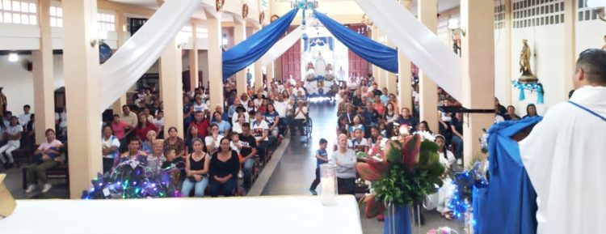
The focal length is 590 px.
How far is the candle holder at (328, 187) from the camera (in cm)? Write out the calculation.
Edges: (328, 163), (328, 206)
True size: about 23.9 cm
Size in pixels = 206 - 163 = 43 px
Distance from the camera = focal length * true size / size in pixels = 590 * 23.9 / 43 = 327.9 cm
